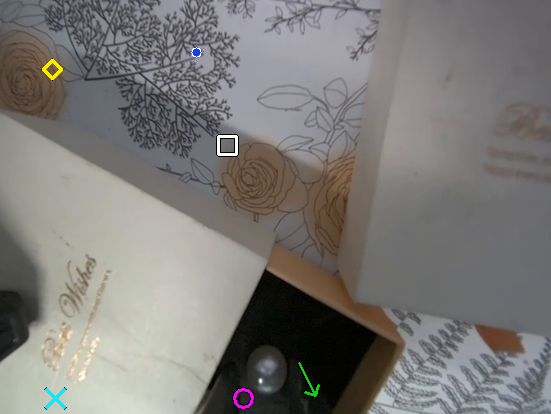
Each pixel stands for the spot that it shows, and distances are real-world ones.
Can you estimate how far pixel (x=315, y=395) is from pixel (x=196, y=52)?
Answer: 11.6 centimeters
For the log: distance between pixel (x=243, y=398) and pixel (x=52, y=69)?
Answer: 14.4 centimeters
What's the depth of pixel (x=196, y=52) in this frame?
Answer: 11.2 centimeters
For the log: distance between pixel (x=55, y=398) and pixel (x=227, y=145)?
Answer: 10.2 centimeters
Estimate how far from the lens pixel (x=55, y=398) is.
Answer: 9.3 centimeters
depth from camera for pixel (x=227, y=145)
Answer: 11.5 centimeters
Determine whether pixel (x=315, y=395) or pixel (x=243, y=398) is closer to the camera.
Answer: pixel (x=315, y=395)
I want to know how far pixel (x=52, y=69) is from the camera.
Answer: 11.6 centimeters
